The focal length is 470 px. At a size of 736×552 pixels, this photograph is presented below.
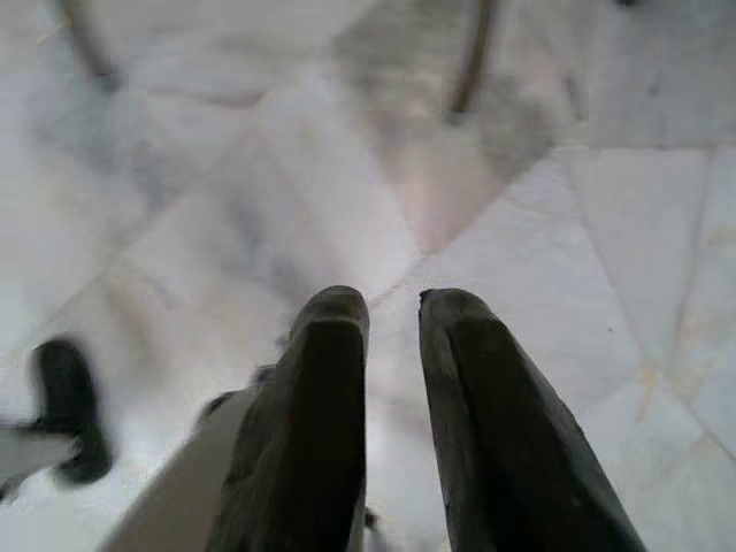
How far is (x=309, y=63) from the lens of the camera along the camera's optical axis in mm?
646

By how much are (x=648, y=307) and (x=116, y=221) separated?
762 millimetres

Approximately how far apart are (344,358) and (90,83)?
0.726 meters

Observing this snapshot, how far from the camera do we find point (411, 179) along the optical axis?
650 millimetres

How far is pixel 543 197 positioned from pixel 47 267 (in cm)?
69.5

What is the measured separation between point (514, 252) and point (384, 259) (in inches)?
7.23

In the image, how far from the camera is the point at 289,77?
645mm

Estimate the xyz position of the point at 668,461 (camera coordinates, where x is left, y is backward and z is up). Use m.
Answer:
(-0.452, -0.692, -0.290)

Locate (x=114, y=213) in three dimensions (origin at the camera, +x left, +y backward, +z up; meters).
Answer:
(0.348, -0.638, 0.076)

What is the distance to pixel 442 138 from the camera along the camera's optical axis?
64.9cm

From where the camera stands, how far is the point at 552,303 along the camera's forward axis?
0.660 metres

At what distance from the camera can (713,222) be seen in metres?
0.671

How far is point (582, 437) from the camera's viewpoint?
0.060 m

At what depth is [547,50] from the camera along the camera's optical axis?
2.137 feet

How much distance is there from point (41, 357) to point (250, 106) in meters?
0.440

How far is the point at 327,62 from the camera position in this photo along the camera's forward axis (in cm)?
64.6

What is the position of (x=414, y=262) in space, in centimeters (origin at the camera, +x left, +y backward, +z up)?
(-6.6, -65.1, 0.8)

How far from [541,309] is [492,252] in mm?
108
